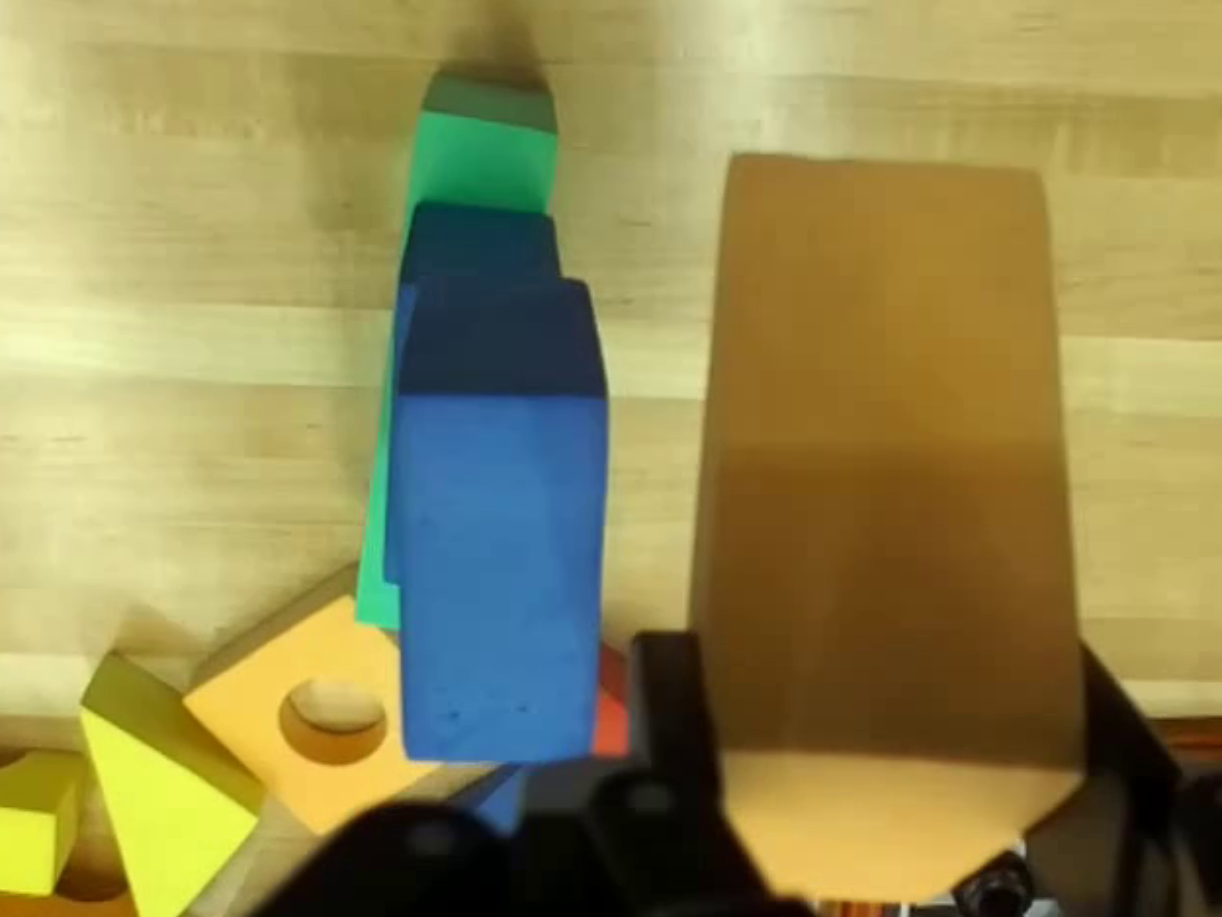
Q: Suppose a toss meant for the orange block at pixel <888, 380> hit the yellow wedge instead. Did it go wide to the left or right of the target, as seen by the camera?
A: left
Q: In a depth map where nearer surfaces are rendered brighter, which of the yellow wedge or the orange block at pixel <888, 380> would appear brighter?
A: the orange block
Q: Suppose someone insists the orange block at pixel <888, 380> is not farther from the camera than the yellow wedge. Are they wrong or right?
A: right
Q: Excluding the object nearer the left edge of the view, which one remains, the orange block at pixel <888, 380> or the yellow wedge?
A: the orange block
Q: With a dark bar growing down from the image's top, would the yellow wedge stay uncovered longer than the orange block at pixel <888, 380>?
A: yes
